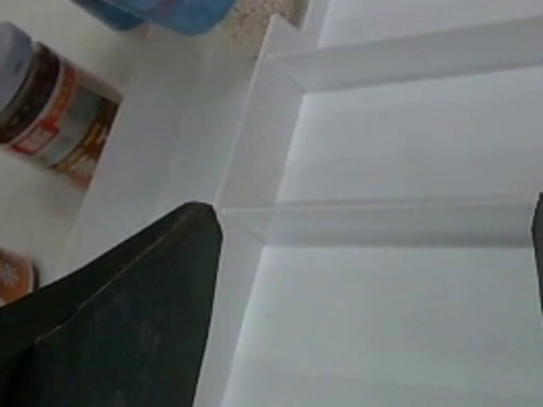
In camera coordinates, the spot at <461, 346> has a depth of 30.8 cm.
The distance from the camera to the spot at <498, 275> comes out to 30.8 cm.
The spot at <36, 323> lies at a distance from the spot at <374, 15> of about 33.7 cm.
Between the spot at <318, 153> and the spot at <498, 275>, the distance is 11.8 cm.
